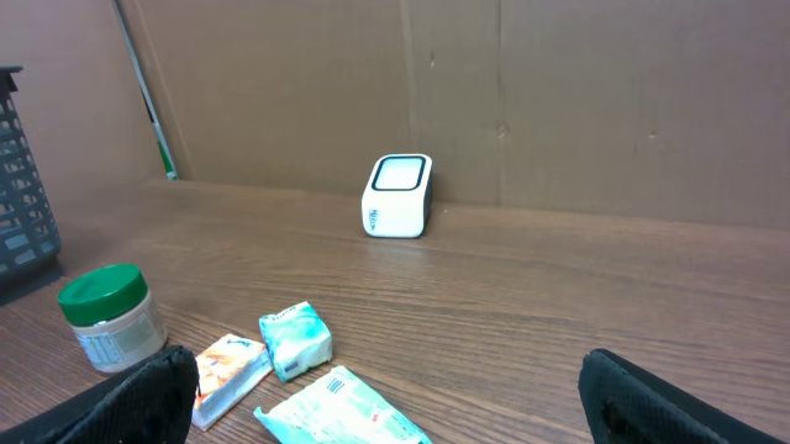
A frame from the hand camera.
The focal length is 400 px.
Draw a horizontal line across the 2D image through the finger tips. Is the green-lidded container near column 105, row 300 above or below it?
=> above
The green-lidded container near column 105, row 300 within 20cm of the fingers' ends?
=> no
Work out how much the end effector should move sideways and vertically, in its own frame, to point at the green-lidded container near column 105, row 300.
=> 25.1cm left, 13.6cm down
